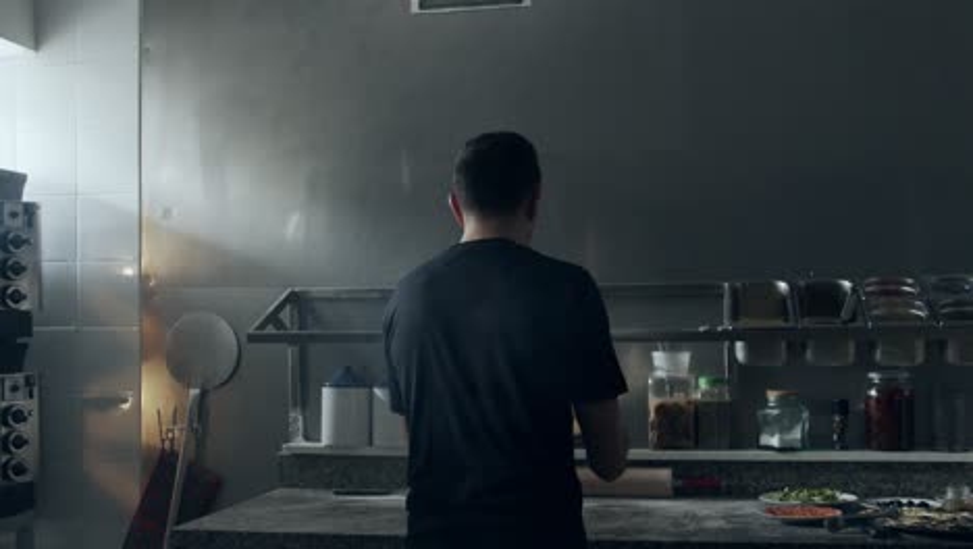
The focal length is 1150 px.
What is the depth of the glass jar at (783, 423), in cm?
279.3
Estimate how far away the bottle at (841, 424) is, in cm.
277.5
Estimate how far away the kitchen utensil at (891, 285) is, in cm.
273.8
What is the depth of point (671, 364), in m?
2.83
